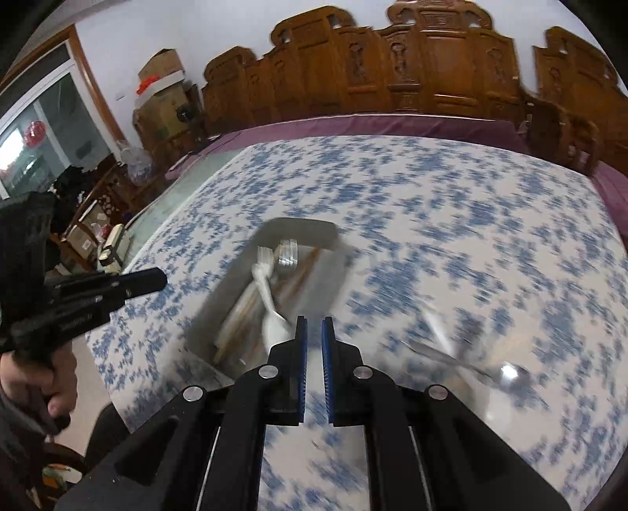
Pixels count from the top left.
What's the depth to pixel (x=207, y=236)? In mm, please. about 458 mm
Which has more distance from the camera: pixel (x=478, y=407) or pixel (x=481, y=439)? pixel (x=478, y=407)
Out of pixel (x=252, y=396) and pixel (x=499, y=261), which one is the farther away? pixel (x=499, y=261)
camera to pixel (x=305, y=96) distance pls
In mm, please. about 1151 mm
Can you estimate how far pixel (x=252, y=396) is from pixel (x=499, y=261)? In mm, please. about 317 mm
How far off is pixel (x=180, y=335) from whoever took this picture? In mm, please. about 313 mm
